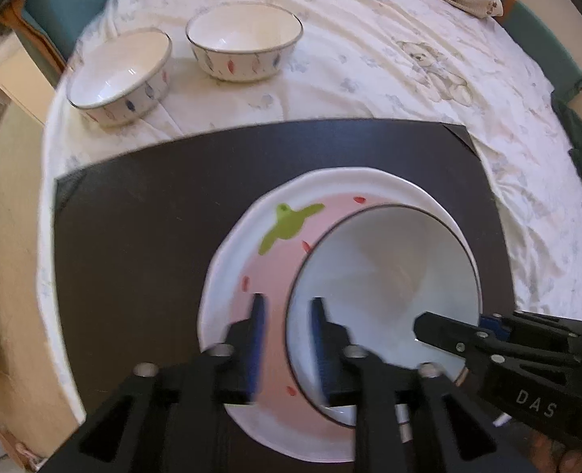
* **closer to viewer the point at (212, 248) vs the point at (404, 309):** The point at (404, 309).
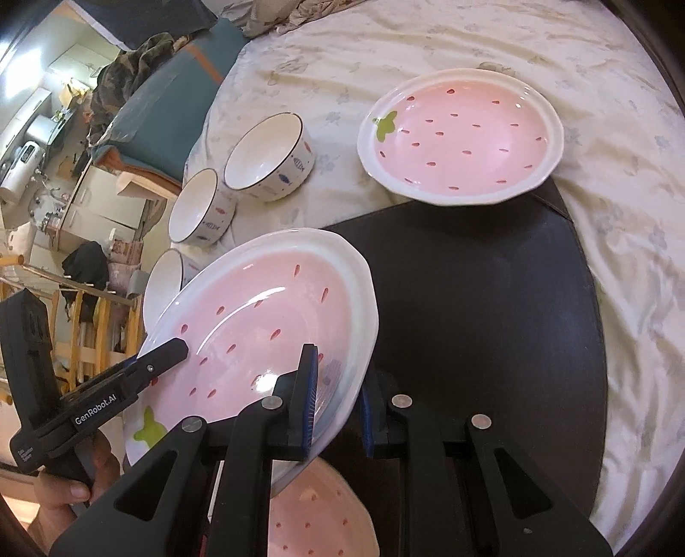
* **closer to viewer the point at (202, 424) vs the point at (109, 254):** The point at (202, 424).
